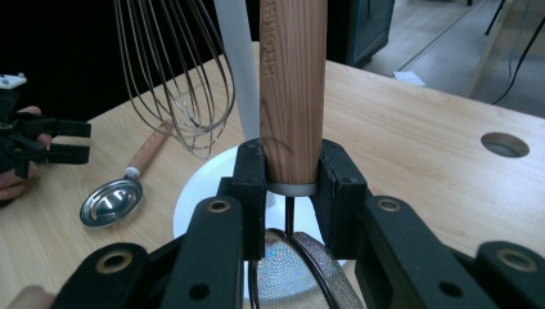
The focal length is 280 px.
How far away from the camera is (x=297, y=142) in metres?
0.092

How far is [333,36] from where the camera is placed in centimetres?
152.6

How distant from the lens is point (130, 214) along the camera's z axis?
1.070 feet

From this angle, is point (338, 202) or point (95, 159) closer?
point (338, 202)

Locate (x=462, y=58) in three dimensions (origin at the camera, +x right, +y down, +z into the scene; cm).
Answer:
(128.0, -64.3, 186.2)

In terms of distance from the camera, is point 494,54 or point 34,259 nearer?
point 34,259

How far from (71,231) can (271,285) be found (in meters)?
0.245

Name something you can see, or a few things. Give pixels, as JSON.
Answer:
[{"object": "mesh bowl", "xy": [288, 276]}]

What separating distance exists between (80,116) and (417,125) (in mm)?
1127

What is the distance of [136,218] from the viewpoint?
323mm

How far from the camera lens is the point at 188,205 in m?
0.314

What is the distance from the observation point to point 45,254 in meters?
0.301

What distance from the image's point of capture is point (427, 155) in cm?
35.0

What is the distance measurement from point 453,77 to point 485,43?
595mm

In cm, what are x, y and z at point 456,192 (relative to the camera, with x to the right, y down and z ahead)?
(20.3, 4.2, 30.5)

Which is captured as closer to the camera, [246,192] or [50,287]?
[246,192]

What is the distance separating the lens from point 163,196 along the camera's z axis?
0.343 m

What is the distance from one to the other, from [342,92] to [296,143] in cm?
41.3
